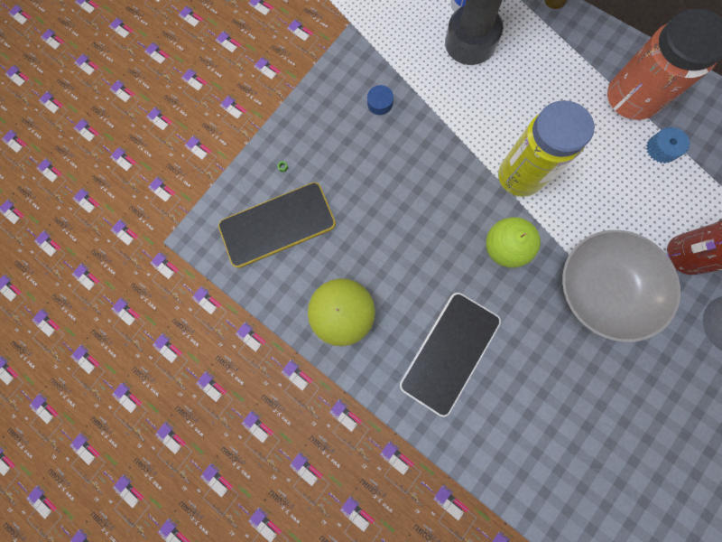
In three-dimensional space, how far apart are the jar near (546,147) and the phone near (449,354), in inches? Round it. From the jar near (546,147) to the phone near (449,354) it is 10 in.
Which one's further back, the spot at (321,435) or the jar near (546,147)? As for the spot at (321,435) and the jar near (546,147), the farther away is the spot at (321,435).
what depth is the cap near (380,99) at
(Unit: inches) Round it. Looking through the camera, the cap near (380,99) is about 20 in away.
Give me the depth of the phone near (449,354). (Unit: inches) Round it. From the look of it, the phone near (449,354) is 17 in from the camera.
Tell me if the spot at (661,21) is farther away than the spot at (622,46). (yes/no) Yes
